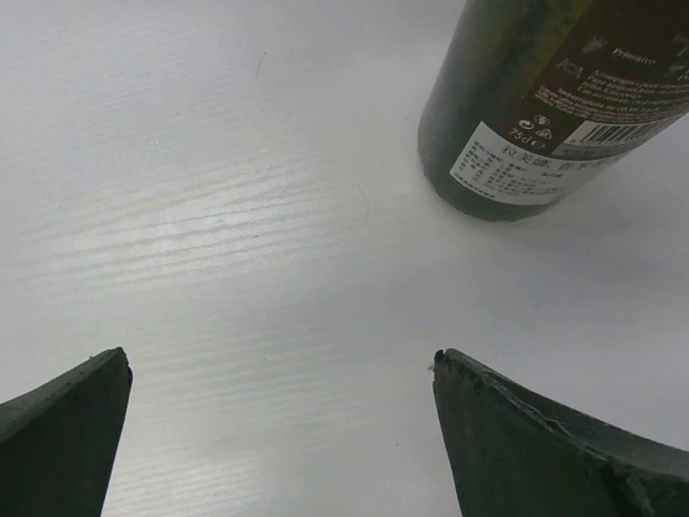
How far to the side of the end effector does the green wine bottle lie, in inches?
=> right by 2.8 inches
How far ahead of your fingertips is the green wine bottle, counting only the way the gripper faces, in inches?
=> roughly 1.6 inches
